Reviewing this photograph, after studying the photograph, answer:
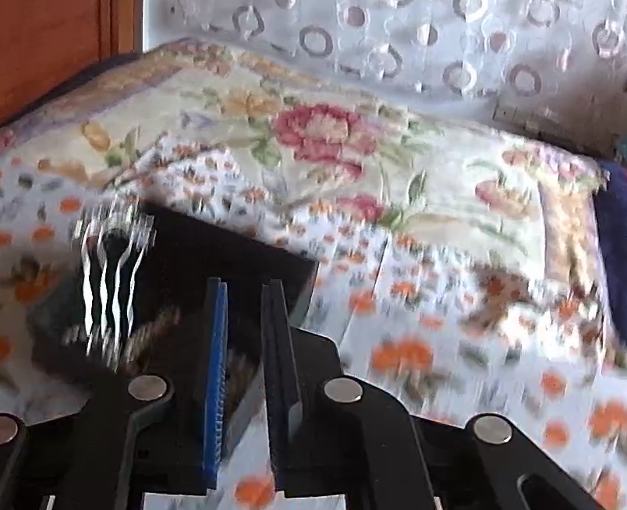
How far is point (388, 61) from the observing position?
1961 mm

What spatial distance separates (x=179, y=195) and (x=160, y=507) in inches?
25.49

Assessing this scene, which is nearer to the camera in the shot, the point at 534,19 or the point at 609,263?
the point at 609,263

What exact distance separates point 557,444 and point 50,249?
0.396 meters

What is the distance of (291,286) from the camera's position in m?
0.298

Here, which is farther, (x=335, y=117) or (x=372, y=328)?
(x=335, y=117)

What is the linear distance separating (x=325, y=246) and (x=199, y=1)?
1747 millimetres

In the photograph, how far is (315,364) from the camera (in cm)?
9.6

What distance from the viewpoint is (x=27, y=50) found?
0.929m

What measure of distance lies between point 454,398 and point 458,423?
0.77 inches

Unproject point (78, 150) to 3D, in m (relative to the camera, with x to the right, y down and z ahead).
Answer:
(-0.443, -0.191, 0.816)

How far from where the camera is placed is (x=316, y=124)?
1158mm

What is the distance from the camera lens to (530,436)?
0.280 m

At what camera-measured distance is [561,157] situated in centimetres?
124.3

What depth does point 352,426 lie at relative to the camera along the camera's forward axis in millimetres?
79

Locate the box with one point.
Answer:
[91,338]

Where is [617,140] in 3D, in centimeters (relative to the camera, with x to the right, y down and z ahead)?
(132.1, -41.7, 172.1)

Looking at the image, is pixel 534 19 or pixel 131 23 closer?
pixel 534 19
